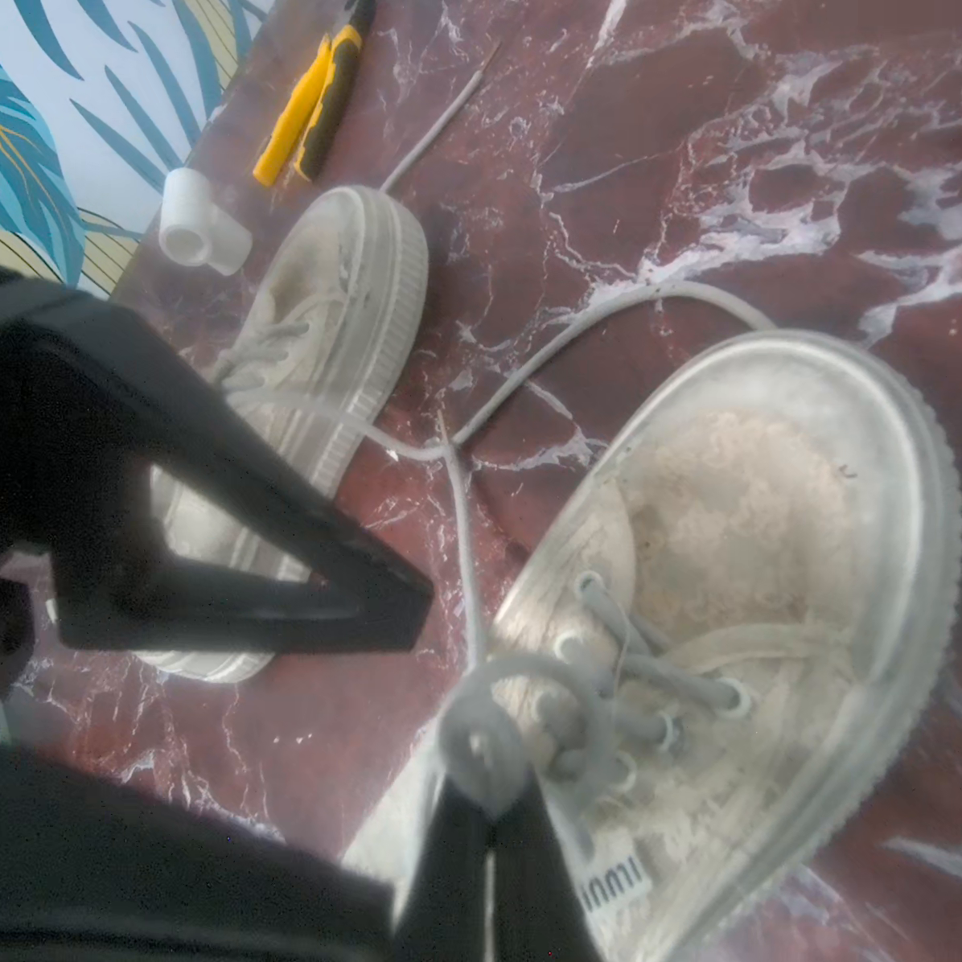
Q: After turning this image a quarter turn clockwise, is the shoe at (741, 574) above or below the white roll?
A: Below
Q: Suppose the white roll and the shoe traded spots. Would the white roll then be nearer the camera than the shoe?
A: Yes
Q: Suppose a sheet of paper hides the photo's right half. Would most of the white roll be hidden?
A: No
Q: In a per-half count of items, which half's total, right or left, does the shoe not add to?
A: Left
